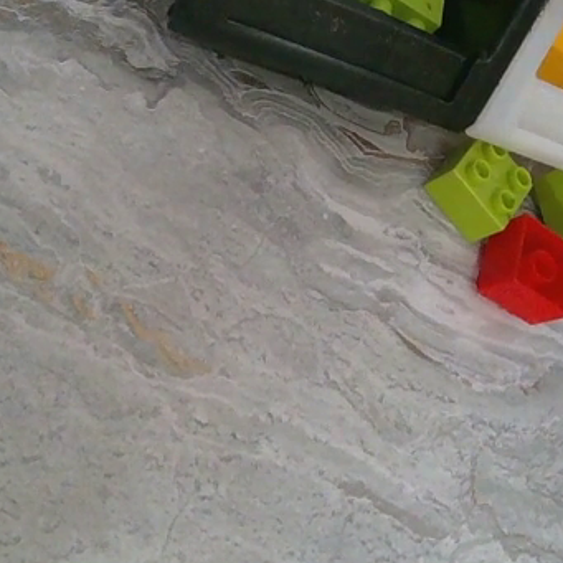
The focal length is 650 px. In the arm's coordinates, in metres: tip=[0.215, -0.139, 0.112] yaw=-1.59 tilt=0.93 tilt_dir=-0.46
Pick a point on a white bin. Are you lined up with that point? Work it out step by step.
White bin: at (562, 146)
Going straight down, the gripper lands at: (101, 489)
Gap right in the picture ≈ 0.165 m
Gap up in the picture ≈ 0.130 m
Picture right, in the arm's axes = (cos(yaw), sin(yaw)) = (cos(-1.59), sin(-1.59)) = (-0.019, -1.000)
Picture up, in the arm's axes = (-sin(yaw), cos(yaw)) = (1.000, -0.019)
Move = gap right · picture right + gap up · picture up = 0.165 · (-0.019, -1.000) + 0.130 · (1.000, -0.019) = (0.127, -0.167) m
New position = tip + move = (0.215, -0.139) + (0.127, -0.167) = (0.342, -0.306) m
Length of the move = √(0.127² + (-0.167)²) = 0.210 m
Lined up (within 0.02 m)? 0.210 ≥ 0.02, so no
